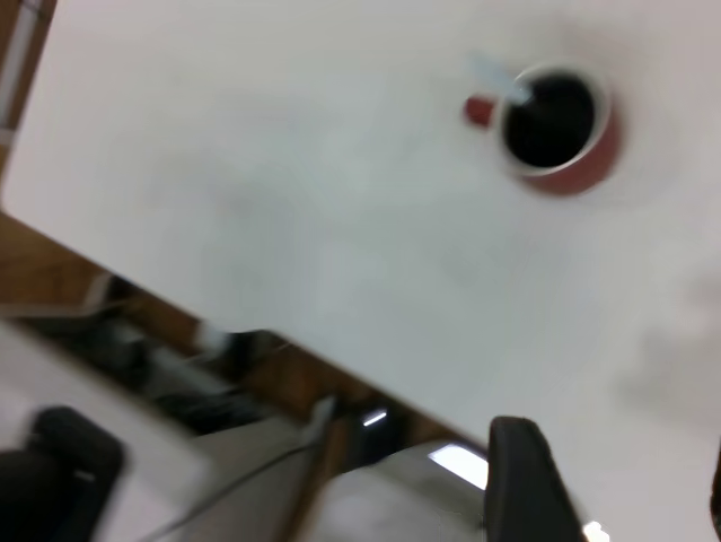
### depth check: the spot at pixel (703, 355) vs the spot at pixel (283, 177), which is farther
The spot at pixel (283, 177)

### Let me know the depth of the spot at pixel (632, 142).
~56.3 centimeters

### What depth does the camera see the spot at pixel (89, 315) at?
~173.8 centimeters

### What's the as-the-crow-flies distance from the spot at pixel (703, 355) to the spot at pixel (283, 177)?
~40.9 centimeters

